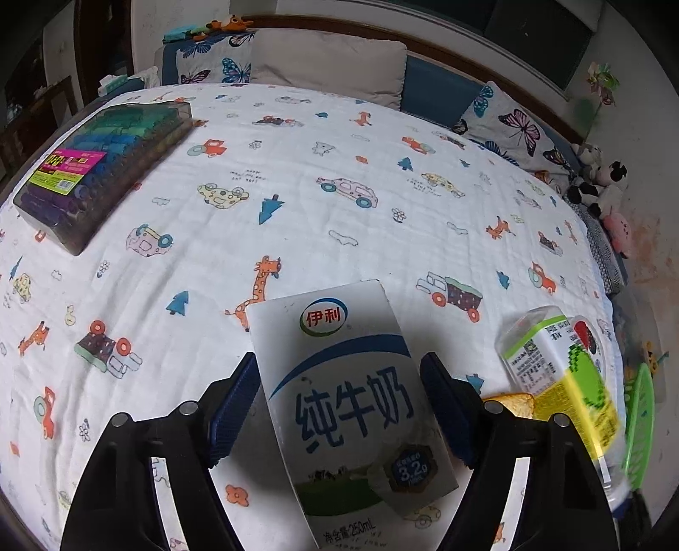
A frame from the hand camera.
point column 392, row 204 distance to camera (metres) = 0.214
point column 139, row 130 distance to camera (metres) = 0.169
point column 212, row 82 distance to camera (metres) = 0.739
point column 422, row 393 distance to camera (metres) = 0.098
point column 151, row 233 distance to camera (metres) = 0.163
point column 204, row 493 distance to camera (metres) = 0.041
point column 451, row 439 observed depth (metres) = 0.073
